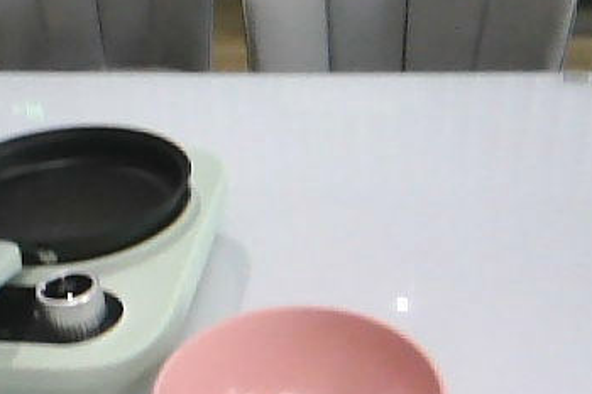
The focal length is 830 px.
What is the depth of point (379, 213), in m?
0.625
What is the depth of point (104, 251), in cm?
47.4
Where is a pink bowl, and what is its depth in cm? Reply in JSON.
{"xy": [335, 361], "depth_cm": 43.0}
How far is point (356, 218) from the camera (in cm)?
62.2
